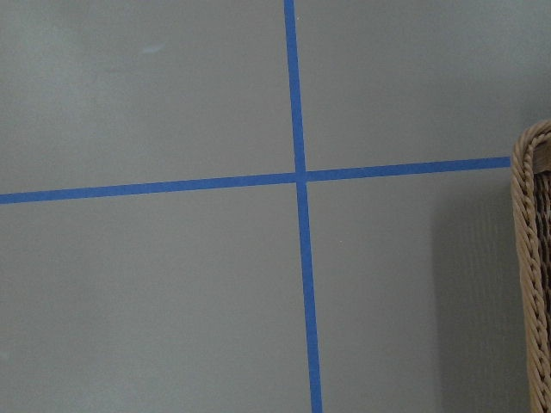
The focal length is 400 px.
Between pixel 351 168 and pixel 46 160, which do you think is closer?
pixel 351 168

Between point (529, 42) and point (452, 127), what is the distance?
0.11 meters

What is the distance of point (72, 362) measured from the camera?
393 millimetres

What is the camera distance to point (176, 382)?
0.38m

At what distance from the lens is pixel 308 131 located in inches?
15.40

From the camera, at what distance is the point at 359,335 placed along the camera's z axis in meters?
0.37

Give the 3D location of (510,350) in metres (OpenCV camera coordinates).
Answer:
(0.212, 0.129, 0.361)

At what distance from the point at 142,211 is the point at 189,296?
97 millimetres

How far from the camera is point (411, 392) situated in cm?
36.6

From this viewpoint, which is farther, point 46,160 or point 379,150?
point 46,160

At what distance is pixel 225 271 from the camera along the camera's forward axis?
388mm

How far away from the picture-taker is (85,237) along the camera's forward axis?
15.79 inches

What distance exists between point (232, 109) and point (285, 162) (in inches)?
2.95

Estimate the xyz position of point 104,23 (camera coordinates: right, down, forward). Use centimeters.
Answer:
(-17.8, -19.3, 41.6)

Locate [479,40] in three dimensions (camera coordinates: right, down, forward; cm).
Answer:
(19.7, -16.2, 38.4)

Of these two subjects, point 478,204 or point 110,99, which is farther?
point 110,99

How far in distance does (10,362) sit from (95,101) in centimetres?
27.8

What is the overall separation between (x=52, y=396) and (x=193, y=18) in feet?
1.33

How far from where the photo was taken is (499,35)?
0.38m

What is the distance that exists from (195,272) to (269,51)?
0.760ft

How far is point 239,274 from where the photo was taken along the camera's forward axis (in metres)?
0.39
